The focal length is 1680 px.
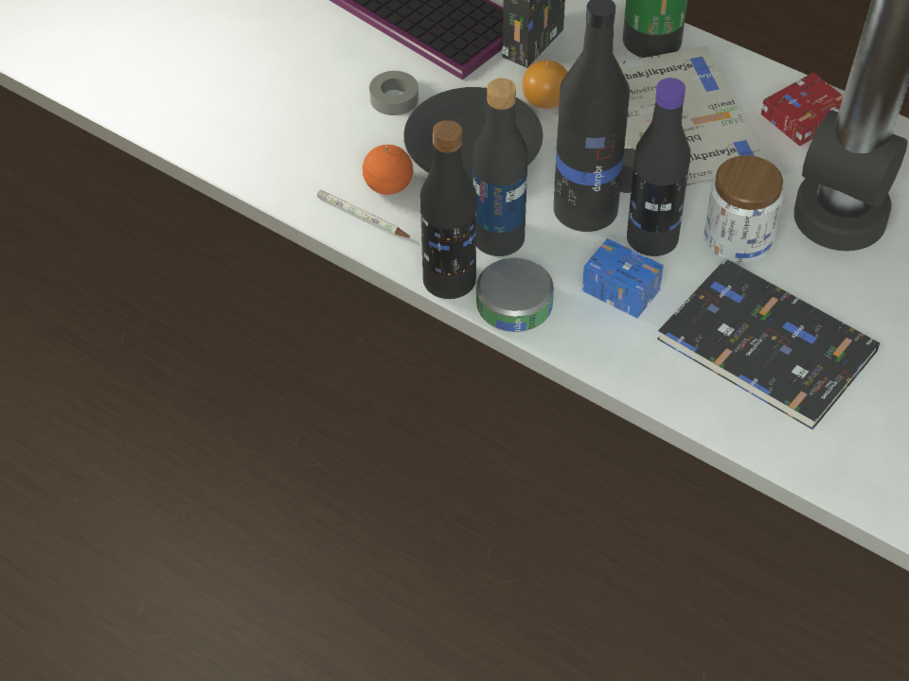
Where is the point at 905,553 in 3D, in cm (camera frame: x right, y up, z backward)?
(44.8, -21.2, -167.0)

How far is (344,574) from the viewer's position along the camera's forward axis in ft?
7.74

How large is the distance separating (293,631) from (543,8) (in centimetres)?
90.4

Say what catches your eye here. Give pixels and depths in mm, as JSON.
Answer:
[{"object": "book", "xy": [769, 342], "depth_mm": 1817}, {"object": "bottle", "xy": [500, 174], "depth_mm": 1816}]

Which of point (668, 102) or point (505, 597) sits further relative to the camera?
point (505, 597)

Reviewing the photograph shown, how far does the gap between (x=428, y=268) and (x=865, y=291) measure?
1.609ft

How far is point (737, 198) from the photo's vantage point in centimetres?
183.4

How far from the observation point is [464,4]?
7.140ft

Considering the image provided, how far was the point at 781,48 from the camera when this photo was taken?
3048mm

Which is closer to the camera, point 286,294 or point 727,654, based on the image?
point 727,654

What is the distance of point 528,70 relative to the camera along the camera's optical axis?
2.05 m

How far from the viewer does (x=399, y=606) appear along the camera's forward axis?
2327mm

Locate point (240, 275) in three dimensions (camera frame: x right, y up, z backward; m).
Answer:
(-0.345, 0.105, -2.713)

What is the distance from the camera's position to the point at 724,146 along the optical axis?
2.01 meters

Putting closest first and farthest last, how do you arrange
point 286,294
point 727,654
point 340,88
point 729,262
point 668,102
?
point 668,102
point 729,262
point 340,88
point 727,654
point 286,294

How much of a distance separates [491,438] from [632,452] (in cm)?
21.0

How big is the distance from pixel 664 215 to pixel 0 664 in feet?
3.63

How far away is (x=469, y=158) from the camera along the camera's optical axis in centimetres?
201.3
